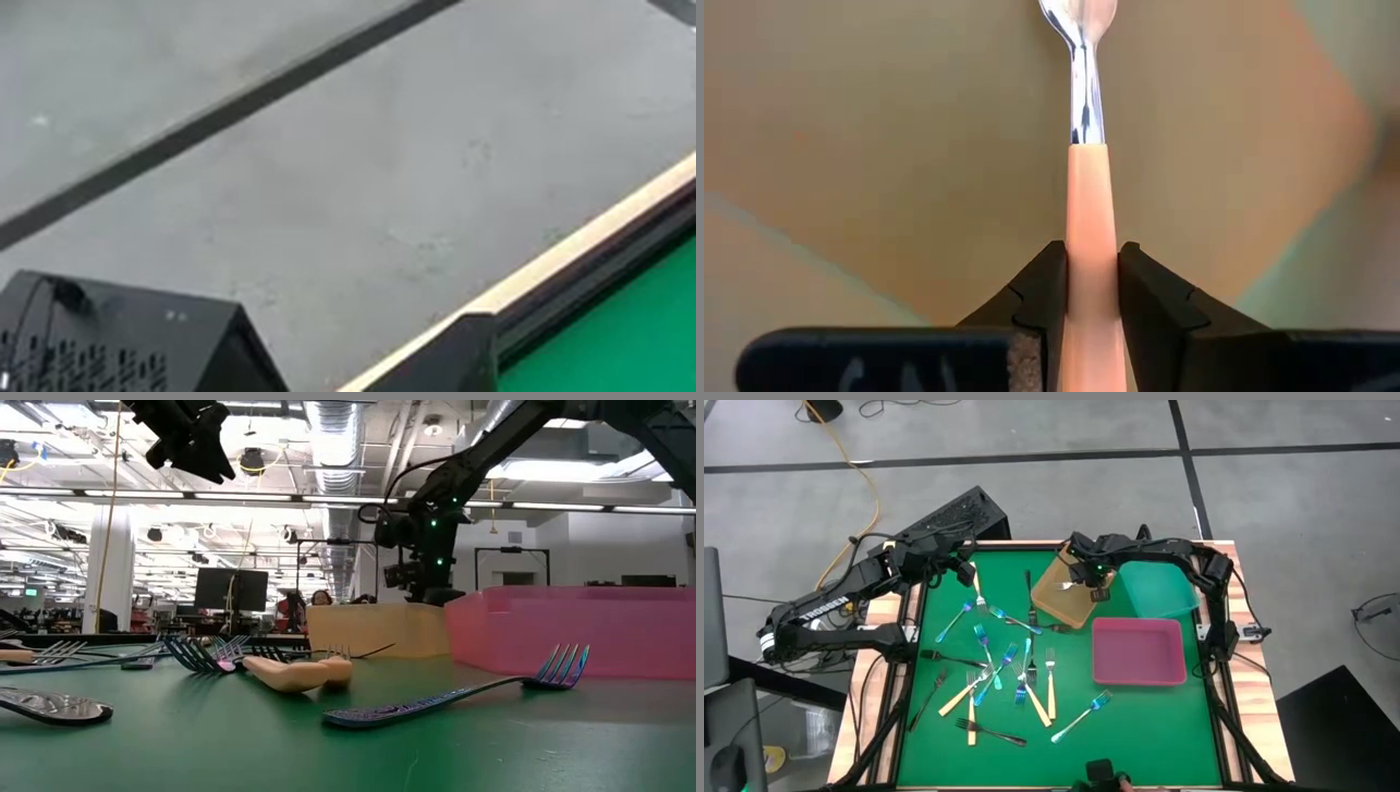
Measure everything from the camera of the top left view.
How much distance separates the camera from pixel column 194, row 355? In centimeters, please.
Estimated at 82 cm.
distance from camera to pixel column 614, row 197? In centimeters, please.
Somewhere near 156 cm.
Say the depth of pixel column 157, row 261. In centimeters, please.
Approximately 172 cm.
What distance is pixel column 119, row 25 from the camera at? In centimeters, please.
227 cm, roughly.
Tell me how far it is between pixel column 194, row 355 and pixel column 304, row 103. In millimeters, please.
Around 1162 mm.
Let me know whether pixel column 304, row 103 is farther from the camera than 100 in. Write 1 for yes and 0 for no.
0
